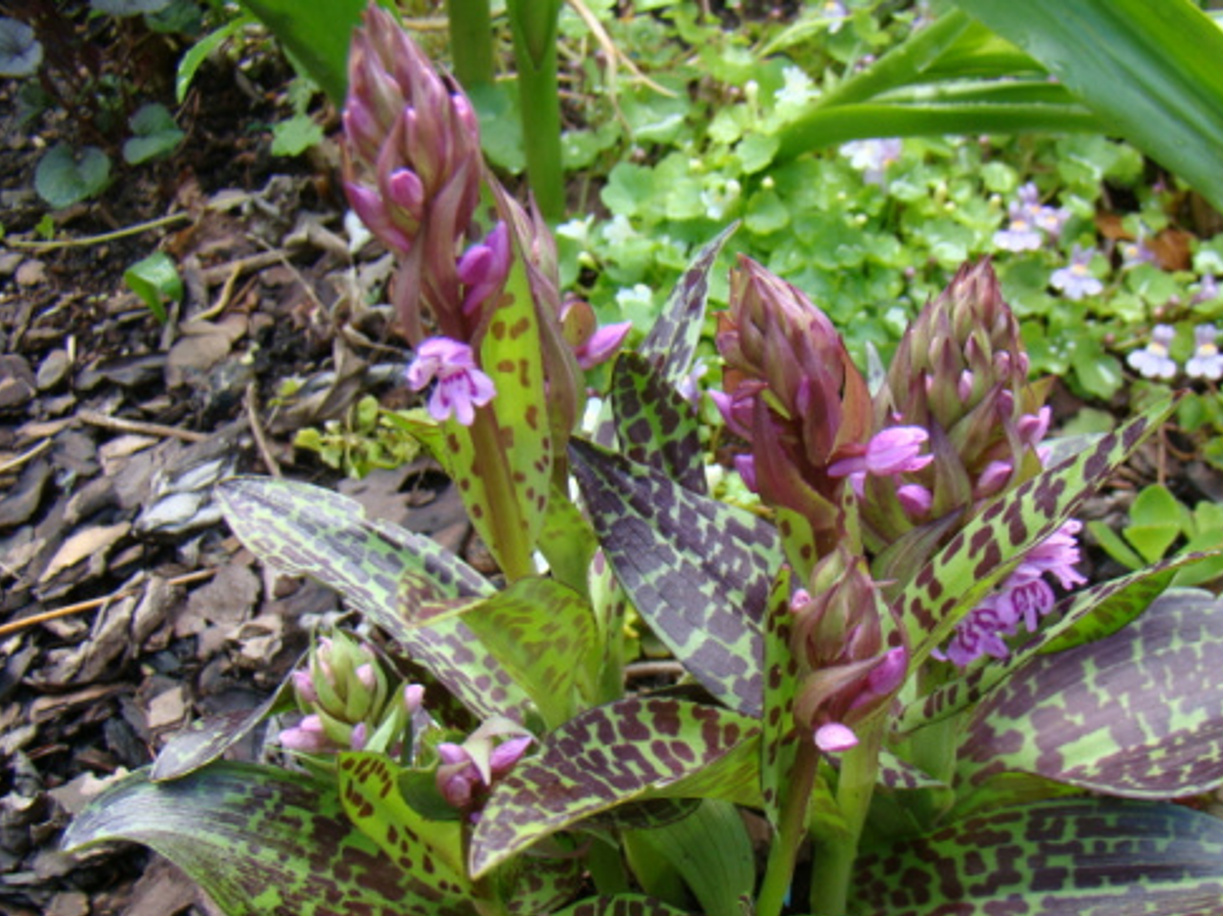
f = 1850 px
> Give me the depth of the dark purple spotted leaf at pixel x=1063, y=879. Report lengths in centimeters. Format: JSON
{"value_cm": 39.0}
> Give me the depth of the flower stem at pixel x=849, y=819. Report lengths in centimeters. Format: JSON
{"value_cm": 37.1}
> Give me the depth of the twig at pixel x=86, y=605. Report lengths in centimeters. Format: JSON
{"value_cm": 51.4}
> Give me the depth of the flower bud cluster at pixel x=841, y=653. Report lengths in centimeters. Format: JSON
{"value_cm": 32.0}
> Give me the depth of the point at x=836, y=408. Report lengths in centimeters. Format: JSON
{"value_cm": 33.5}
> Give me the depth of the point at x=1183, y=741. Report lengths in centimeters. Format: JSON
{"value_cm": 40.9}
